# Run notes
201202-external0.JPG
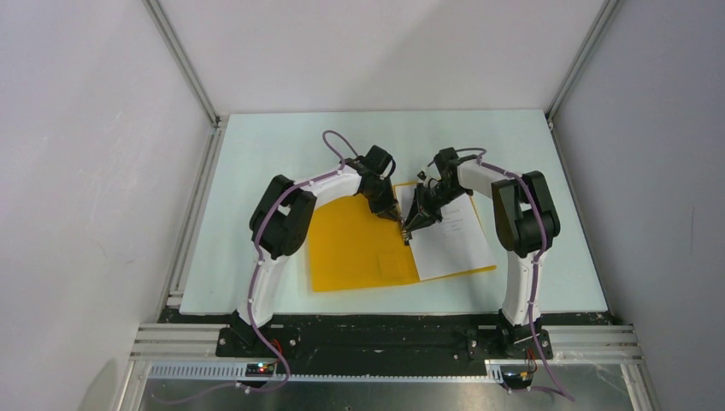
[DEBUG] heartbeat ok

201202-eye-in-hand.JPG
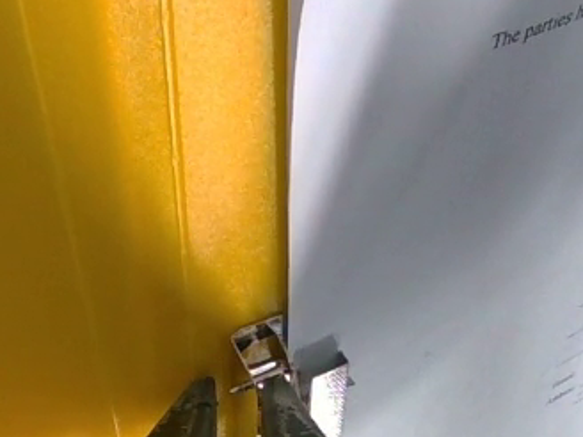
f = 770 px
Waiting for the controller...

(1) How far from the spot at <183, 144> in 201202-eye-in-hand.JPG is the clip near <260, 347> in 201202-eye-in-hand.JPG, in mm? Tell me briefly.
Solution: Best guess: 49 mm.
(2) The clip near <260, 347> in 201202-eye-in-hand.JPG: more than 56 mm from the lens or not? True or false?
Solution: true
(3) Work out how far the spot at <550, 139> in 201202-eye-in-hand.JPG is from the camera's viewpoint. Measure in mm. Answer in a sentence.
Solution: That's 149 mm.
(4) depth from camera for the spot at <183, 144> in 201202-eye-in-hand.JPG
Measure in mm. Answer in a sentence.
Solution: That's 104 mm.
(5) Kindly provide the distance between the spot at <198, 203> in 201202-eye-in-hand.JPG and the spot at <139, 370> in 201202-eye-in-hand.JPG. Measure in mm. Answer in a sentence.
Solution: It's about 32 mm.
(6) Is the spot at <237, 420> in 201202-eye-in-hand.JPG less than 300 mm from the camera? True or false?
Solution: true
